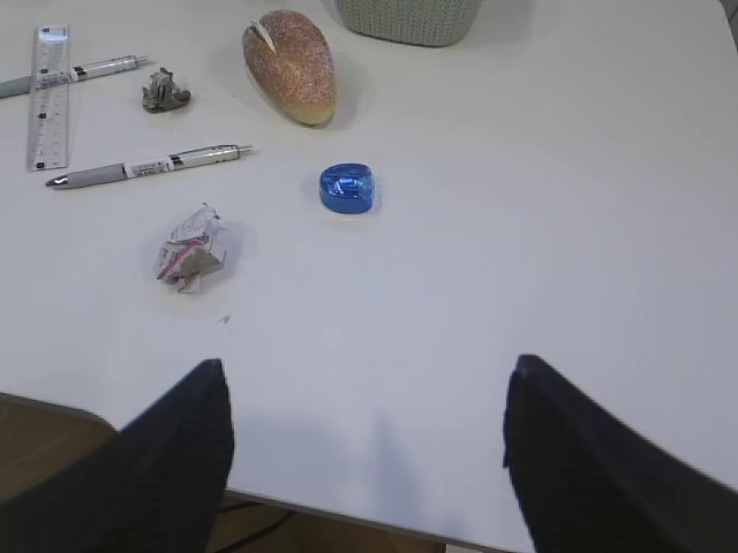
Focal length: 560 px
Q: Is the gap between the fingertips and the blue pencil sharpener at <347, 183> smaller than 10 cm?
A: No
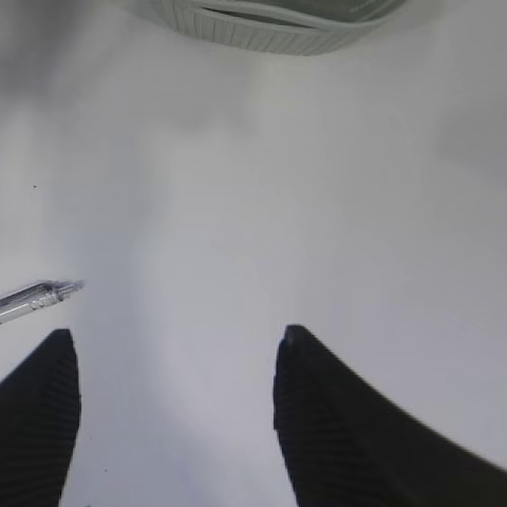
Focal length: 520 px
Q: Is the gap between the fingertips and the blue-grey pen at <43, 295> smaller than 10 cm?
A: No
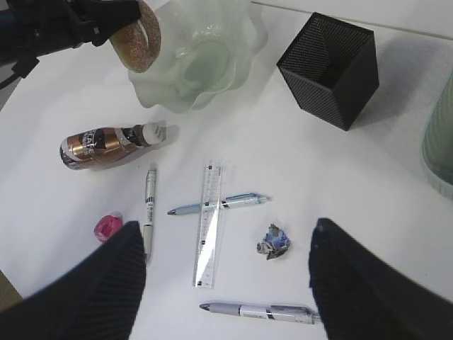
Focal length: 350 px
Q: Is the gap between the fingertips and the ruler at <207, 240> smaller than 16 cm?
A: No
